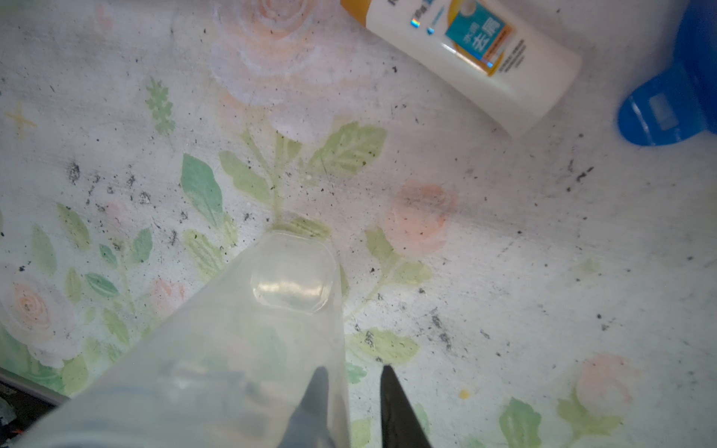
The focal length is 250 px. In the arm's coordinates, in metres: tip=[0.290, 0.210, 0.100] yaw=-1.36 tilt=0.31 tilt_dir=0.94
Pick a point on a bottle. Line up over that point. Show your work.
Bottle: pixel (506, 66)
Where the gripper would land: (379, 278)
Offset right in the picture ≈ 0.060 m
Offset up in the picture ≈ 0.117 m
Picture right, in the arm's axes = (cos(yaw), sin(yaw)) = (cos(-1.36), sin(-1.36)) = (0.209, -0.978)
Picture up, in the arm's axes = (-sin(yaw), cos(yaw)) = (0.978, 0.209)
Move = offset right × picture right + offset up × picture up = 0.060 × (0.209, -0.978) + 0.117 × (0.978, 0.209) = (0.127, -0.034) m
Target = tip + move = (0.290, 0.210) + (0.127, -0.034) = (0.417, 0.176) m
Length of the move = √(0.127² + (-0.034)²) = 0.131 m
Already lined up (within 0.02 m)? 0.131 ≥ 0.02, so no
